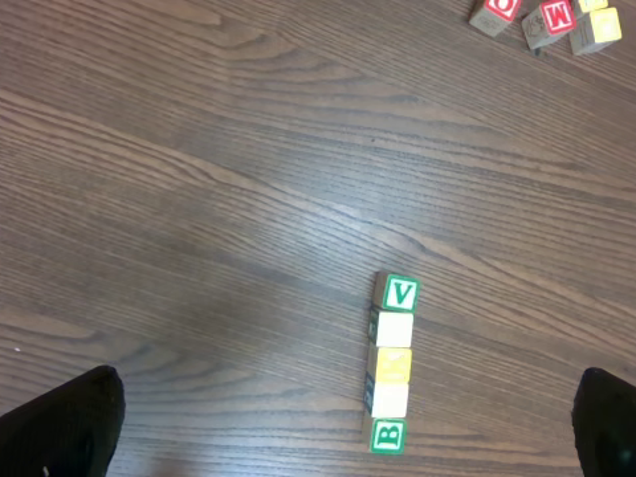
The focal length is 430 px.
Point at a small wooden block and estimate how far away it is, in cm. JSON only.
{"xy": [391, 325], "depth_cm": 36.5}
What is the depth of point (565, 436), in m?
0.433
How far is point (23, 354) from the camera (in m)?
0.340
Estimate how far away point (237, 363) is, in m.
0.371
